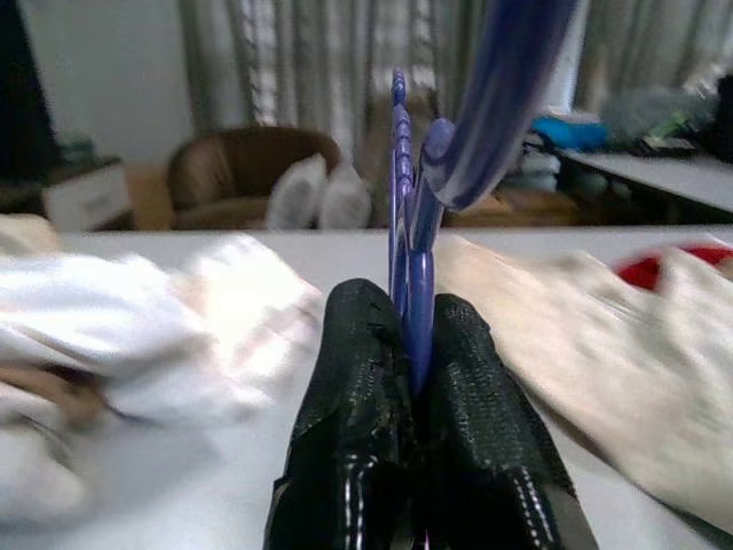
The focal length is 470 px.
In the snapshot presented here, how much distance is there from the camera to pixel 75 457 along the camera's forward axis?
279 millimetres

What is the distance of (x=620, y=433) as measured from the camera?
0.292 metres

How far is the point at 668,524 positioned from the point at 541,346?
14.6cm

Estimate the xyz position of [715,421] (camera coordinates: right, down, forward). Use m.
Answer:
(0.203, 0.085, 0.269)

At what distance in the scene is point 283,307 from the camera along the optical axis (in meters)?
0.444

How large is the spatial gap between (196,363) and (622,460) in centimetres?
29.2

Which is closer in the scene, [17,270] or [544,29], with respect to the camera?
[544,29]

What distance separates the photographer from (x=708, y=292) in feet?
1.174

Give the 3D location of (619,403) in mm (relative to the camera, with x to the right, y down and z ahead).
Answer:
(171, 88, 310)

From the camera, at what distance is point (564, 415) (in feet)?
1.034

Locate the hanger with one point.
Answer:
(403, 246)

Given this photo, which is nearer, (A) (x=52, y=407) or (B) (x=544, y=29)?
(B) (x=544, y=29)

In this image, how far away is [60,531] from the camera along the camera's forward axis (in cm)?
24.7

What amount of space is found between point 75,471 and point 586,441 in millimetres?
320

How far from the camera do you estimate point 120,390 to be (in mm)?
315

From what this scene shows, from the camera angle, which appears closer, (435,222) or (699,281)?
(435,222)

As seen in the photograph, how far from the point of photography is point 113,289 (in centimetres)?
29.5

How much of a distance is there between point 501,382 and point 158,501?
0.266 metres
